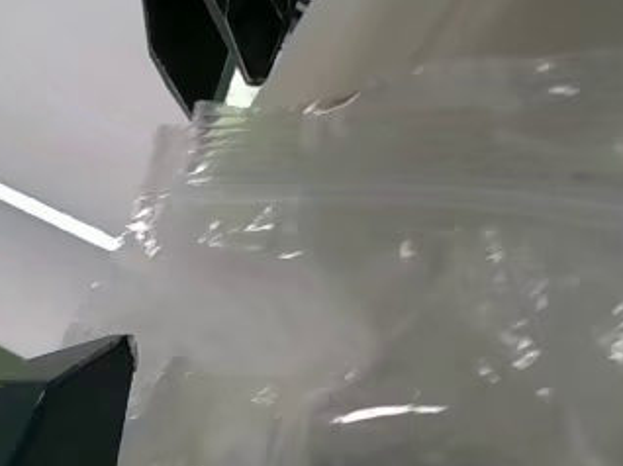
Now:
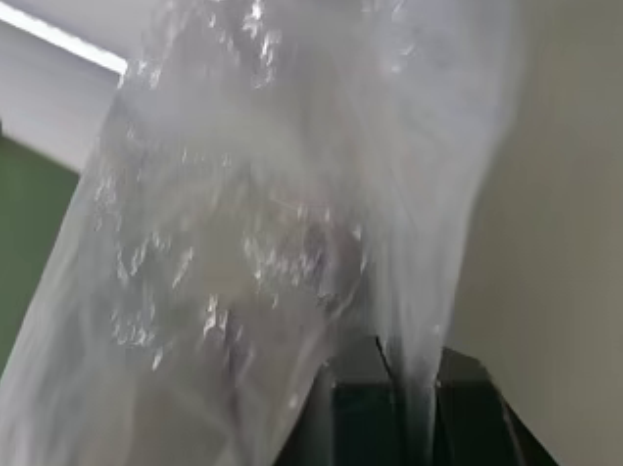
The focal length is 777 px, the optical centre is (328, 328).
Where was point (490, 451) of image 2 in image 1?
on the gripper
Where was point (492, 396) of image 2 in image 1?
on the gripper
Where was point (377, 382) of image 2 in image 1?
on the gripper
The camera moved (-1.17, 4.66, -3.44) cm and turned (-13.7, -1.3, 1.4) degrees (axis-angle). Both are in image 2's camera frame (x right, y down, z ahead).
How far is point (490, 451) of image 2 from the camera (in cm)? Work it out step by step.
In image 1: it moves with the camera, so can't triangulate
Estimated depth ≈ 7.0 cm
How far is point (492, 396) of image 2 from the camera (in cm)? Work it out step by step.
In image 1: it moves with the camera, so can't triangulate
Estimated depth ≈ 7.7 cm
